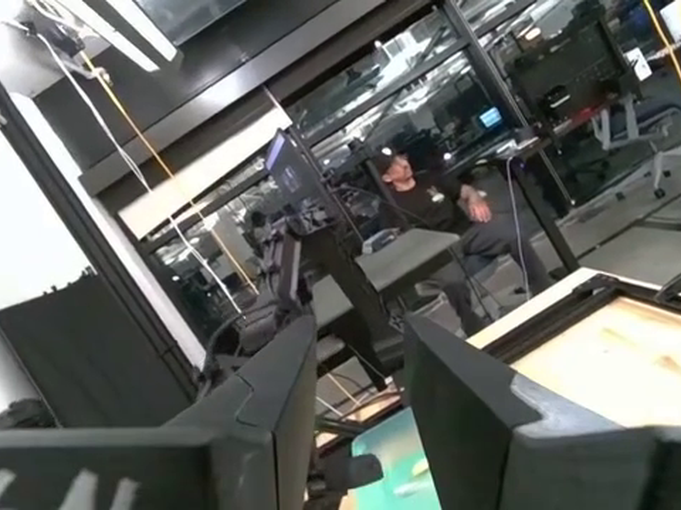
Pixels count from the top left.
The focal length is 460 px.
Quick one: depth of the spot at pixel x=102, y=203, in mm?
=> I'd estimate 3692 mm.
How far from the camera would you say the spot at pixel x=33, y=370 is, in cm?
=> Around 286.2 cm.
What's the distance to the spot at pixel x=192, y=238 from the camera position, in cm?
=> 377.5 cm.
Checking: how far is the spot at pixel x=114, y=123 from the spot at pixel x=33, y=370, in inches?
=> Approximately 76.3 in.
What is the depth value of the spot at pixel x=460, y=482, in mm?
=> I'd estimate 75 mm.
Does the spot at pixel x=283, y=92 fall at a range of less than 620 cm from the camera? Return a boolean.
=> True
